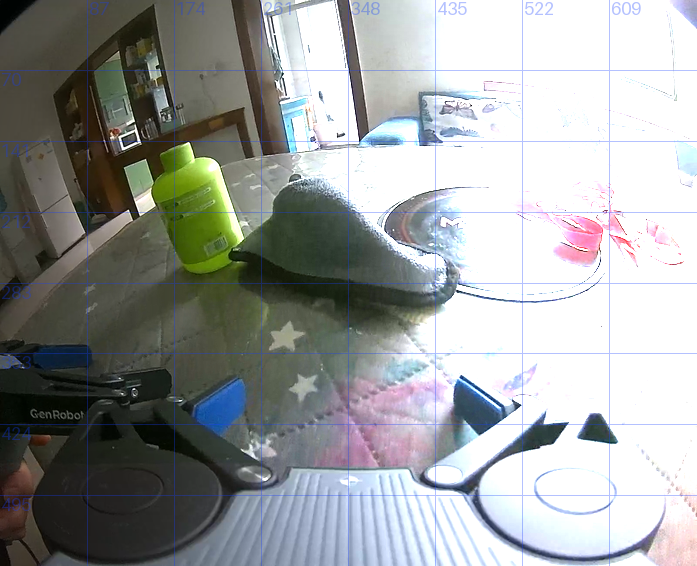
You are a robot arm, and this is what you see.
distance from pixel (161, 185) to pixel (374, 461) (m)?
I get 0.261m.
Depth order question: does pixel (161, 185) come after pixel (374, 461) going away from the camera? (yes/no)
yes
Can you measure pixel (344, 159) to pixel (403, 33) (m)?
It's about 1.649m.
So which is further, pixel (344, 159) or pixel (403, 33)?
Pixel (403, 33) is farther.
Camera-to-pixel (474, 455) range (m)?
0.061m, roughly.
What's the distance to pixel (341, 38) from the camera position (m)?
Looks like 3.139m.
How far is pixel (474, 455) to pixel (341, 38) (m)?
Best guess: 4.581m.
